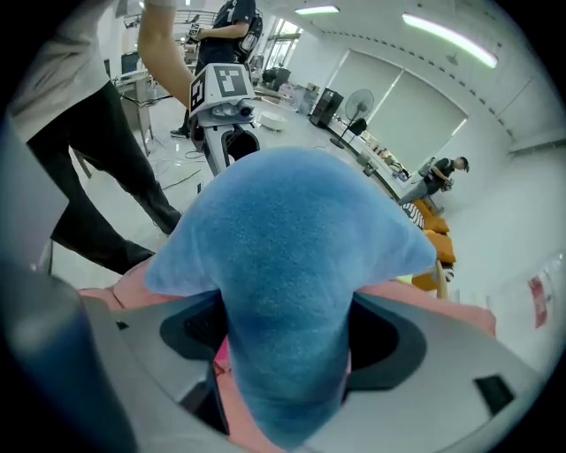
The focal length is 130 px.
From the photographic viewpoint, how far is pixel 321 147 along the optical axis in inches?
89.77

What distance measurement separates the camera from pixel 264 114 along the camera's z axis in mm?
1796

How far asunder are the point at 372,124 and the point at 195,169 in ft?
12.811

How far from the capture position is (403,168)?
7.549 ft

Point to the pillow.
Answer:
(284, 257)

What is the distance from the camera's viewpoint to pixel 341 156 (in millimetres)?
2475

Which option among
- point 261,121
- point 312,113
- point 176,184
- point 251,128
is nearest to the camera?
point 251,128

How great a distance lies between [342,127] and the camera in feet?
9.796

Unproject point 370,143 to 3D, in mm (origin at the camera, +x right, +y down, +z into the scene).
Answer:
(2066, -2073, 2667)

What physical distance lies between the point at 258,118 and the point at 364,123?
8.442 ft

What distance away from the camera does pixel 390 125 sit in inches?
85.72

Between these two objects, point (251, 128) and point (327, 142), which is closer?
point (251, 128)

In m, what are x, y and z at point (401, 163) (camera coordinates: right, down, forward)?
(2.627, -1.465, 2.301)

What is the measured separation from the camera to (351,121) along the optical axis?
2463mm

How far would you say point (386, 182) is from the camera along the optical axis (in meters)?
2.606

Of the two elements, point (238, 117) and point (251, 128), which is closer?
point (238, 117)

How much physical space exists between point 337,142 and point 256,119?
6.460 ft

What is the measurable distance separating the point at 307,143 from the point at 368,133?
6.591 ft
